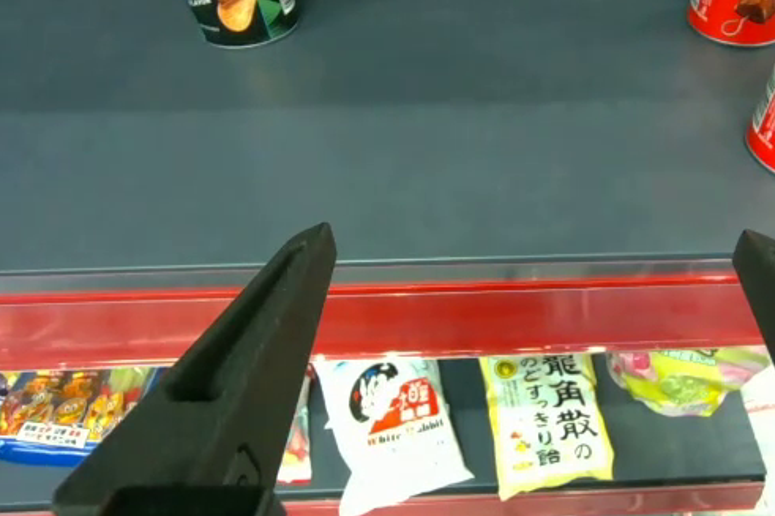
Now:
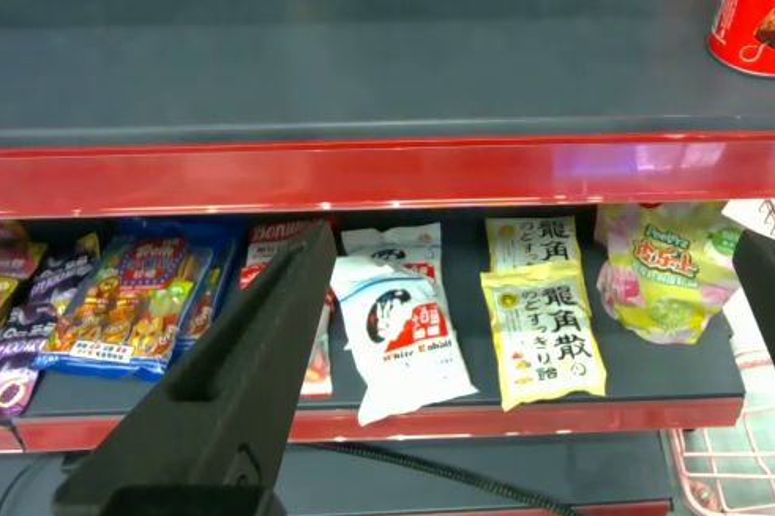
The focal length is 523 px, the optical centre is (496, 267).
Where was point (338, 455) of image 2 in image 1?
hidden
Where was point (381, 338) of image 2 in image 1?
[365, 417]
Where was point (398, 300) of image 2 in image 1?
[384, 376]
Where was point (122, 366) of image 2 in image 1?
[76, 452]
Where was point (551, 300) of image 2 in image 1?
[553, 369]
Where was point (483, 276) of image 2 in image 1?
hidden
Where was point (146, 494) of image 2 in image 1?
on the gripper
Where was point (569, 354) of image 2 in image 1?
[572, 433]
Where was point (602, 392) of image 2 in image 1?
[609, 476]
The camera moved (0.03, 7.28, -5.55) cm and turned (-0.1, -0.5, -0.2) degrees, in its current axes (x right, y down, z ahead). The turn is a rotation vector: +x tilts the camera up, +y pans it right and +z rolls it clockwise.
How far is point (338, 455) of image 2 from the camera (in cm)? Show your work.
Match in image 1: hidden, so can't triangulate
Depth by eye ≈ 90.5 cm
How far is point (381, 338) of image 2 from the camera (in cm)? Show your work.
Match in image 1: (365, 417)
Lens distortion: small
Corrected for the turn = (365, 417) rotated by (0.1, 0.5, 0.2) degrees = (369, 415)
Shift in y = 415 − 338 = 77 px
Pixels from centre = 415 − 267 = 148 px
Depth = (focal length × move down − pixels from centre × move ahead) / shift = (523 × 7.28 − 148 × (-5.55)) / 77 = (3807.44 − (-821.4)) / 77 = 4628.84 / 77 = 60.1 cm
